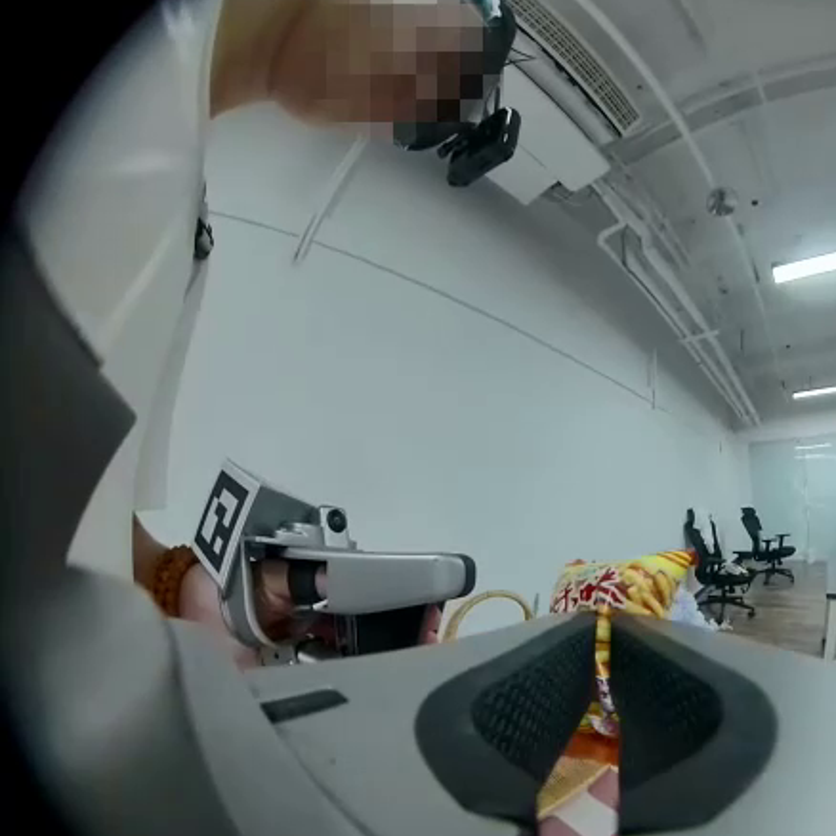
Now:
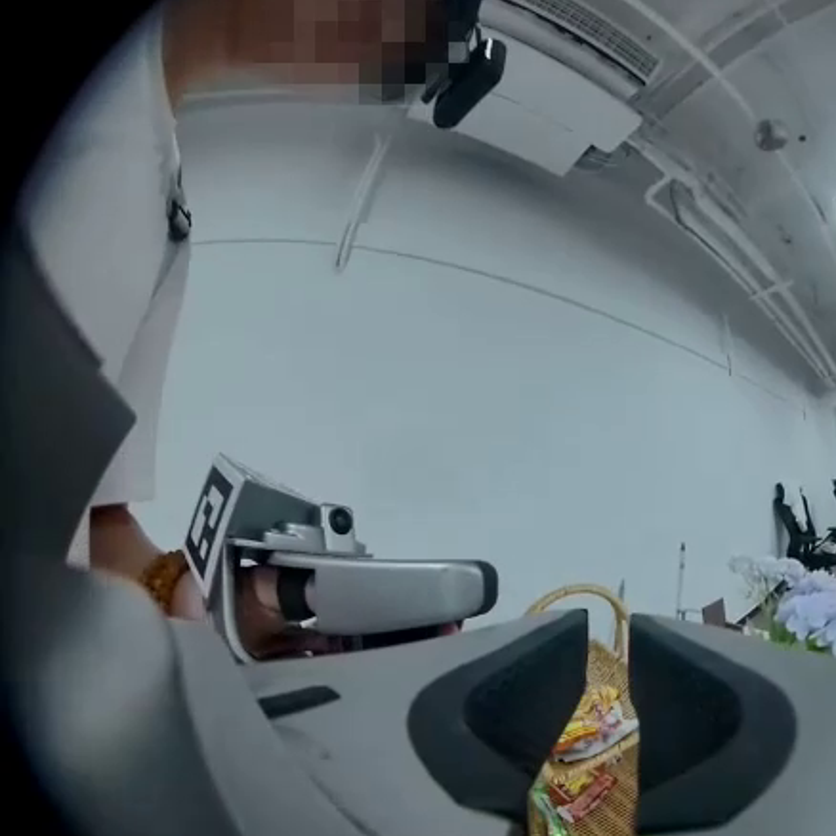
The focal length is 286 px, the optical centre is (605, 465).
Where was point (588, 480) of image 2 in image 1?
[510, 498]
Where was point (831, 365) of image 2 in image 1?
[748, 405]
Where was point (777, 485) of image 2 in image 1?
[689, 510]
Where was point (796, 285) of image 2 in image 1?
[723, 333]
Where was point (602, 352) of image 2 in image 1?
[534, 378]
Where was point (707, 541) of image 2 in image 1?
[619, 560]
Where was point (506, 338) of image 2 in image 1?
[446, 357]
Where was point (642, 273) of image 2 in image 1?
[583, 307]
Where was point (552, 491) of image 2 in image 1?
[474, 507]
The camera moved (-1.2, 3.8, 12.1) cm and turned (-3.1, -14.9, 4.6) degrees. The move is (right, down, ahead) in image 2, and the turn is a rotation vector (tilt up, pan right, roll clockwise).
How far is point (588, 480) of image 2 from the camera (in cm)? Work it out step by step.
In image 1: (510, 498)
Lens distortion: small
With the camera's turn undone = (510, 498) rotated by (3.1, 14.9, -4.6) degrees = (590, 485)
Shift in y = 485 - 480 = 5 px, too small to triangulate
Depth ≈ 127.2 cm
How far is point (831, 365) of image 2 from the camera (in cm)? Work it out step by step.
In image 1: (748, 405)
Lens distortion: too large to triangulate
Depth ≈ 313.6 cm
